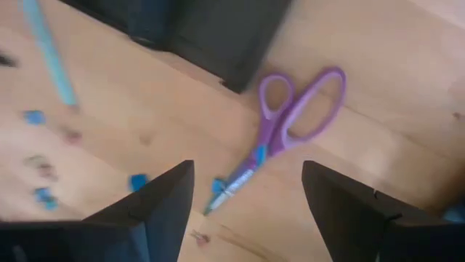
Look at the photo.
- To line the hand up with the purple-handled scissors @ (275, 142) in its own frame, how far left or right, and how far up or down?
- 3.1 centimetres right; 3.5 centimetres down
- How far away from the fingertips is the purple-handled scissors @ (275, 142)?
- 12.4 centimetres
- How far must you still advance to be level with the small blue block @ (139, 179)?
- 13.9 centimetres
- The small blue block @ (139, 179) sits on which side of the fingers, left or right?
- left
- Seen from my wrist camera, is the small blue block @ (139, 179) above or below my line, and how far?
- 9.2 centimetres down
